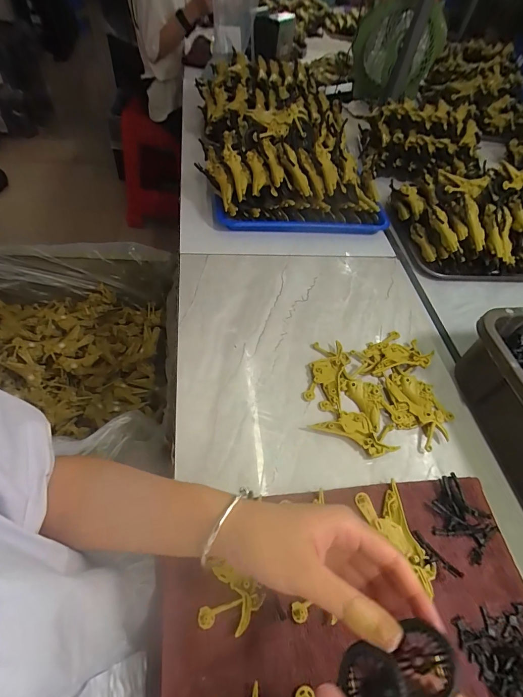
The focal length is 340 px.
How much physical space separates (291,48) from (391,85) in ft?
1.284

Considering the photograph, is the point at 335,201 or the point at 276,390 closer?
the point at 276,390

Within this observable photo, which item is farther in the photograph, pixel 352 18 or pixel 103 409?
pixel 352 18

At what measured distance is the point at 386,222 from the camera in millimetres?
634

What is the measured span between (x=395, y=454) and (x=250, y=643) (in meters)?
0.238

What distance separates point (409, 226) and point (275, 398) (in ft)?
1.415

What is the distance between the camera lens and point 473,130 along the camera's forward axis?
0.750 metres

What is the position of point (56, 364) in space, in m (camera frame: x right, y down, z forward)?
(-0.411, 0.033, 0.686)

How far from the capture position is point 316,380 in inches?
17.43

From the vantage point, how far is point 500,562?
338 millimetres

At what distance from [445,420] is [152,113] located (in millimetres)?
1574

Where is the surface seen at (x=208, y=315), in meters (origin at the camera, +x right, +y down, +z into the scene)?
(-0.077, -0.048, 0.500)

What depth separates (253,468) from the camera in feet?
1.226

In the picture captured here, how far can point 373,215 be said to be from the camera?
62.2 centimetres

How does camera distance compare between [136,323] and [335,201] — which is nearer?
[335,201]

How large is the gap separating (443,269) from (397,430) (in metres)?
0.334

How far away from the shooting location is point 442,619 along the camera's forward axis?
1.010 feet

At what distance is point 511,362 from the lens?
1.232ft

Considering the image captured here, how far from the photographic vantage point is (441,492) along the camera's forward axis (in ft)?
1.221

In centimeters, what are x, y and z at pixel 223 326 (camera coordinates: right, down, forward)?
(-5.5, -3.2, 49.0)

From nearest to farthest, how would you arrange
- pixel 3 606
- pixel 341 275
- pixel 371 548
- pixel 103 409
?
pixel 3 606 < pixel 371 548 < pixel 341 275 < pixel 103 409

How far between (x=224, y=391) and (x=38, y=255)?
0.517m

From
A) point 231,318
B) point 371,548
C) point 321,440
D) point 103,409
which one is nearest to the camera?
point 371,548
